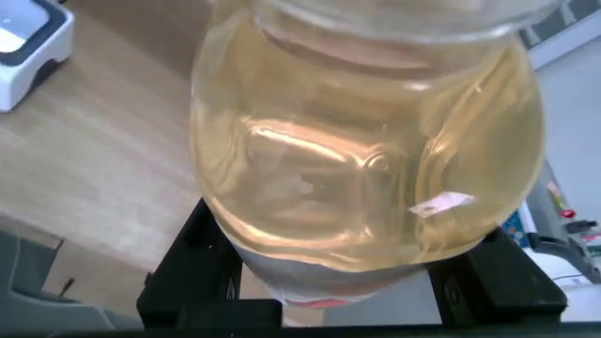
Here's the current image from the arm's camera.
the depth at the spot at (37, 65)?
313 mm from the camera.
the depth at the spot at (38, 66)?
315 mm from the camera.
the depth at the spot at (16, 37)?
300 mm from the camera.
the depth at the spot at (52, 53)?
329 mm from the camera.
how far is the spot at (37, 65) from the spot at (52, 53) in real life
They're about 24 mm apart.
